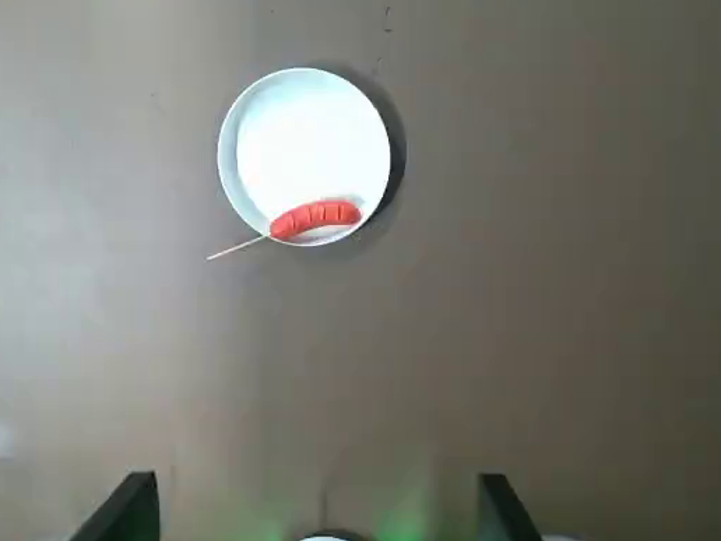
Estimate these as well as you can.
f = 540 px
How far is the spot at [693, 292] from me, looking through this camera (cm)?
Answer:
About 61 centimetres
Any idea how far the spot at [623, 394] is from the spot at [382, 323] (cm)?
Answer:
About 30 centimetres
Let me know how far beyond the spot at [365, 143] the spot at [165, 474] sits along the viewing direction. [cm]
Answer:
About 11 centimetres
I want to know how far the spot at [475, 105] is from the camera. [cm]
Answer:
About 57 centimetres
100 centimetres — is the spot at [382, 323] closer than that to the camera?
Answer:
Yep
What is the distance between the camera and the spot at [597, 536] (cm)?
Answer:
About 68 centimetres
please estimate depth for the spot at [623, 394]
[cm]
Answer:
About 64 centimetres
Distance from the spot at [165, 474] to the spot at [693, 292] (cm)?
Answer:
About 68 centimetres
